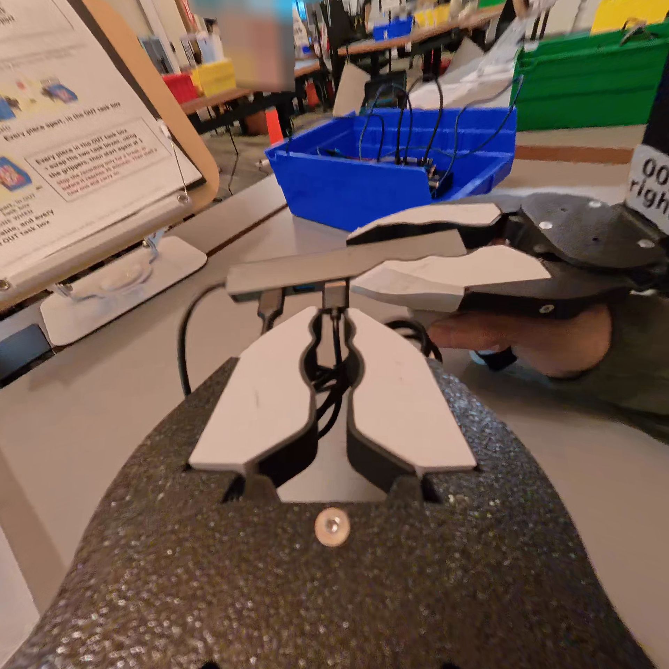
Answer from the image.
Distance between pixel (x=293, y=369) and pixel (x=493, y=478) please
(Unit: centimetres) Approximately 5.9 cm.
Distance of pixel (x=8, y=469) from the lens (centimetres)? Approximately 24.8 cm.
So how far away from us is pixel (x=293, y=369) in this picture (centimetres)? Approximately 8.9 cm.
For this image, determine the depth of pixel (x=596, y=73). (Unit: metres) Approximately 0.438 m.
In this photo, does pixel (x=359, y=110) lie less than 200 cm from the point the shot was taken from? No.
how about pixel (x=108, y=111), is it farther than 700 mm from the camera No.
